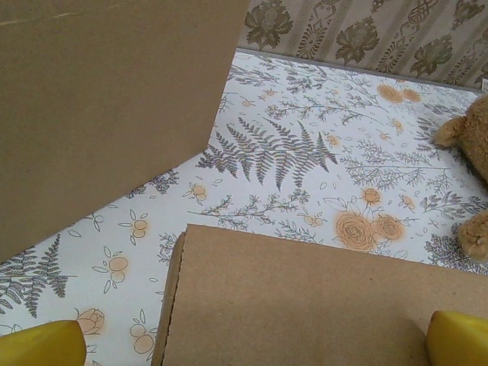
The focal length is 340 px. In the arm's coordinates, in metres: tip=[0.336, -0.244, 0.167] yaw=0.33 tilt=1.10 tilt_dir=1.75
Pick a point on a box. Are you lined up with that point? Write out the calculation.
Box: at (279, 327)
Spot straight below the gripper: (252, 333)
Error right in the image ≈ 0.005 m
Error up in the image ≈ -0.001 m
Image right, in the arm's axes = (cos(yaw), sin(yaw)) = (cos(0.33), sin(0.33)) = (0.946, 0.324)
Image up, in the arm's axes = (-sin(yaw), cos(yaw)) = (-0.324, 0.946)
Move = error right × image right + error up × image up = 0.005 × (0.946, 0.324) + (-0.001) × (-0.324, 0.946) = (0.005, 0.001) m
New position = tip + move = (0.336, -0.244) + (0.005, 0.001) = (0.341, -0.243) m
Distance to move = √(0.005² + 0.001²) = 0.005 m
Lined up (within 0.02 m)? 0.005 < 0.02, so yes
